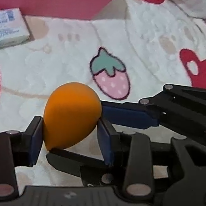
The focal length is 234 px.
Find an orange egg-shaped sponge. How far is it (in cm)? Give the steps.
Position in the image: (71, 114)
Edge pixels: (70, 83), (74, 145)
Apparent span = √((74 − 70)² + (145 − 83)²) = 62 px
True span ≈ 4.1 cm
Distance = focal length × true span ÷ apparent span = 234 × 4.1 ÷ 62 = 15.5 cm
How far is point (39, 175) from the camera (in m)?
0.243
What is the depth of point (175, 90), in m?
0.178
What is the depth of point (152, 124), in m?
0.167
